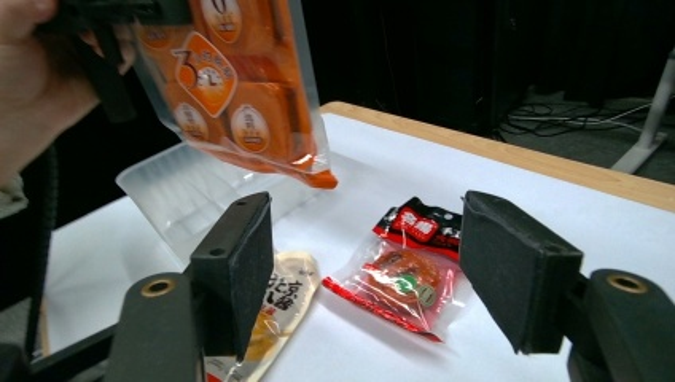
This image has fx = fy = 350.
Question: does the cream-and-red pouch near 274,306 sit closer to the lens than the bag near 238,88 does
Return a boolean.
Answer: False

Question: From this vantage point, how far off is the small red pouch near 406,276? Use m.
Answer: 0.29

Question: Work out how far the point at 457,284 is from the camera's viewpoint. Use m.
Answer: 0.30

Question: Depth estimate for the point at 505,319, please. Use m.
Answer: 0.08

